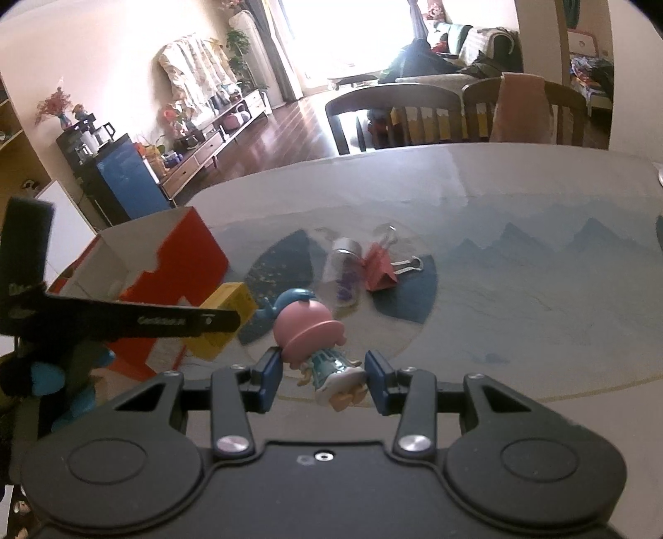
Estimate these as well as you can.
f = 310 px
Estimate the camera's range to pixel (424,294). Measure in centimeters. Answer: 28.4 centimeters
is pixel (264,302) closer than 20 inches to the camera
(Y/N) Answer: Y
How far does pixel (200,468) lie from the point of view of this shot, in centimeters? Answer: 4.6 centimeters
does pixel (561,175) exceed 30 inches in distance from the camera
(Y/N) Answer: N
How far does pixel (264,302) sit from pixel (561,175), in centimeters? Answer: 45.1 centimeters
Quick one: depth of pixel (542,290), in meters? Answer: 0.238 meters
